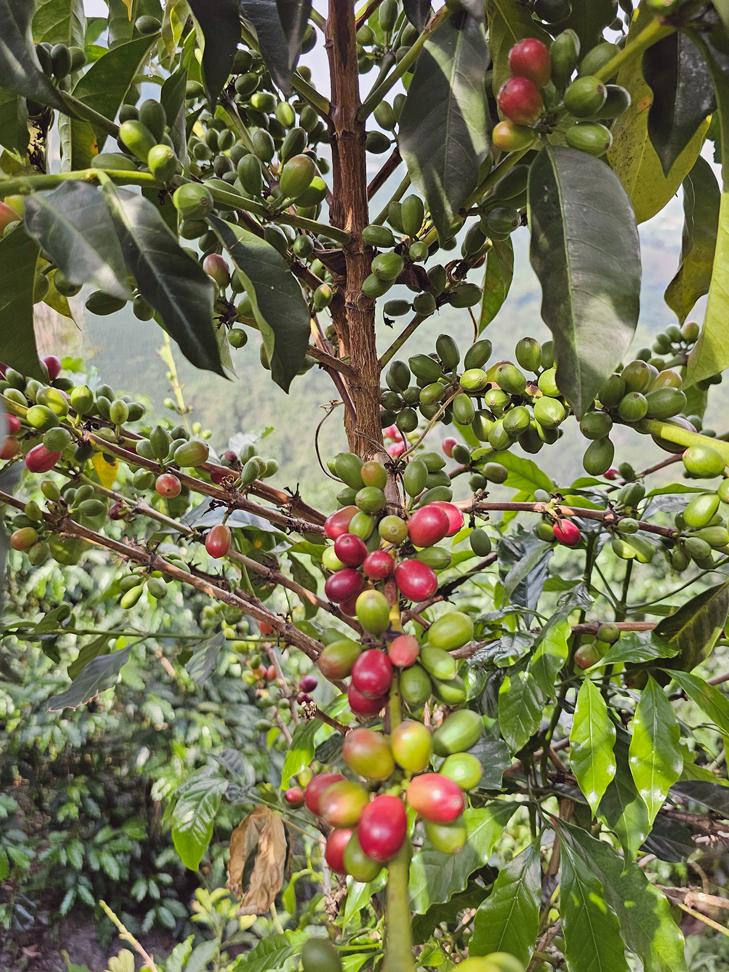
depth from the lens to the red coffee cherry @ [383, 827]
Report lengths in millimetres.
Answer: 192 millimetres.
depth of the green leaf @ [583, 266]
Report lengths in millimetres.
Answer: 243 millimetres.
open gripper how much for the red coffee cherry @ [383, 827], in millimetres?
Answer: 11 millimetres.
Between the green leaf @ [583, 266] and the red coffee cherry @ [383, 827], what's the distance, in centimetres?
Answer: 17 centimetres.
